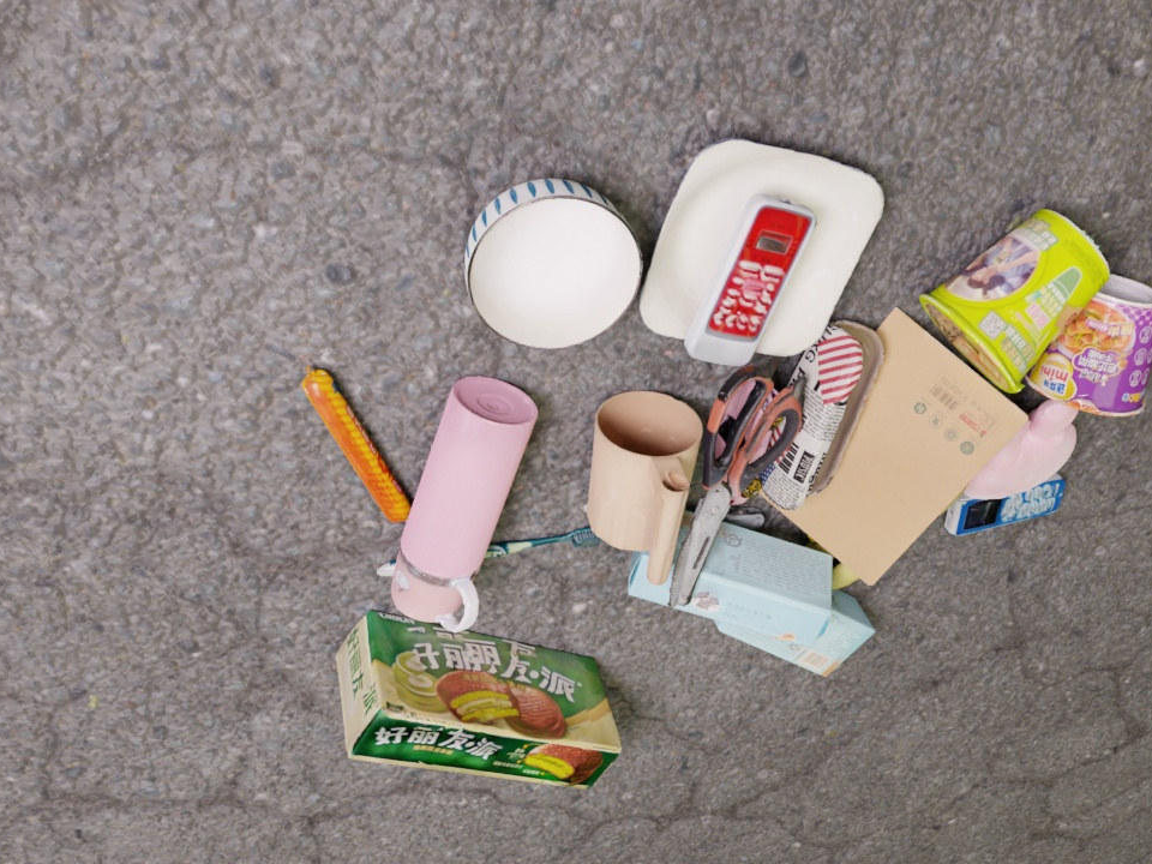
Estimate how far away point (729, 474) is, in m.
0.876
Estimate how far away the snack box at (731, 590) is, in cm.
95.8
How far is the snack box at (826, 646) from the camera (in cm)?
108.7
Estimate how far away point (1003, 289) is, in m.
0.838
